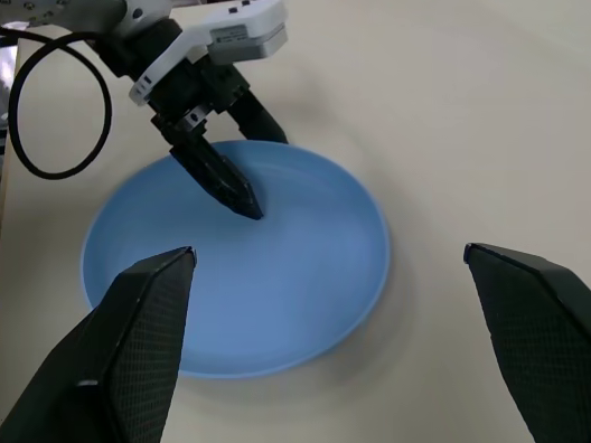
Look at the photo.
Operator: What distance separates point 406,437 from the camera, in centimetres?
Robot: 21.3
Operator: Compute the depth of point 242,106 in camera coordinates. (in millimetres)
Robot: 336
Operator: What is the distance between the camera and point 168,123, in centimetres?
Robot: 28.3
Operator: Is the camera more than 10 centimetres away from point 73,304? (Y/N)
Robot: Y.
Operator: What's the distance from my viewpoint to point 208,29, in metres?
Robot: 0.256
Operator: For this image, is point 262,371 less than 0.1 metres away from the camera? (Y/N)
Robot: N.
